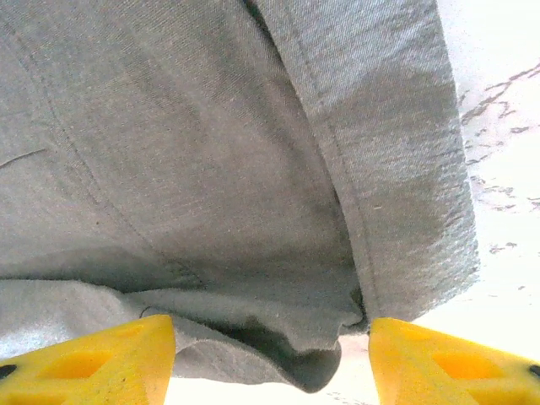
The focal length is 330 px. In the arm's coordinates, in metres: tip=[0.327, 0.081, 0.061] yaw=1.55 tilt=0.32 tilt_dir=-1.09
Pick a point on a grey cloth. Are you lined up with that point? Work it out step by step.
Grey cloth: pixel (210, 151)
Where the gripper would land: (306, 230)
Gap right in the picture ~ -0.038 m
Gap up in the picture ~ 0.030 m
Picture right, in the arm's axes = (cos(yaw), sin(yaw)) = (cos(1.55), sin(1.55)) = (0.021, 1.000)
Picture up, in the arm's axes = (-sin(yaw), cos(yaw)) = (-1.000, 0.021)
Move = gap right * picture right + gap up * picture up = -0.038 * (0.021, 1.000) + 0.030 * (-1.000, 0.021) = (-0.031, -0.037) m
Goal = tip + move = (0.327, 0.081) + (-0.031, -0.037) = (0.296, 0.044) m
Distance to move = sqrt((-0.031)**2 + (-0.037)**2) = 0.048 m
Lined up (within 0.02 m)? 0.048 >= 0.02, so no
